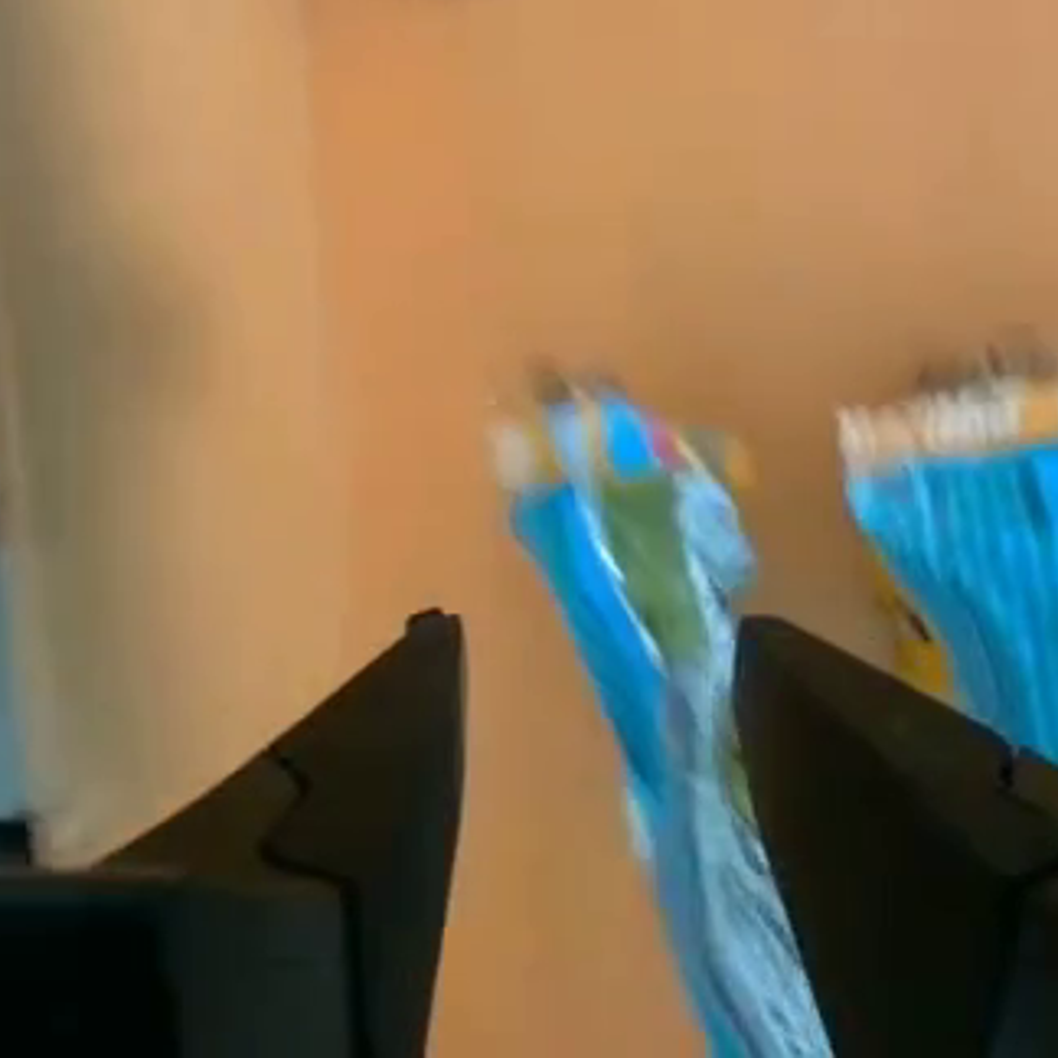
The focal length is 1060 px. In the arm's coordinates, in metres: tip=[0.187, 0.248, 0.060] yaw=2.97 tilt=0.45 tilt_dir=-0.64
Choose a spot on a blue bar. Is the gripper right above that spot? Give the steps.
Blue bar: pixel (648, 648)
Going straight down, the gripper lands at: (670, 593)
Gap right in the picture ≈ -0.003 m
Gap up in the picture ≈ -0.008 m
Picture right, in the arm's axes = (cos(yaw), sin(yaw)) = (cos(2.97), sin(2.97)) = (-0.985, 0.171)
Picture up, in the arm's axes = (-sin(yaw), cos(yaw)) = (-0.171, -0.985)
Move = gap right * picture right + gap up * picture up = -0.003 * (-0.985, 0.171) + (-0.008) * (-0.171, -0.985) = (0.004, 0.007) m
Target = tip + move = (0.187, 0.248) + (0.004, 0.007) = (0.191, 0.255) m
Length of the move = sqrt(0.004^2 + 0.007^2) = 0.008 m
Lined up (within 0.02 m)? 0.008 < 0.02, so yes
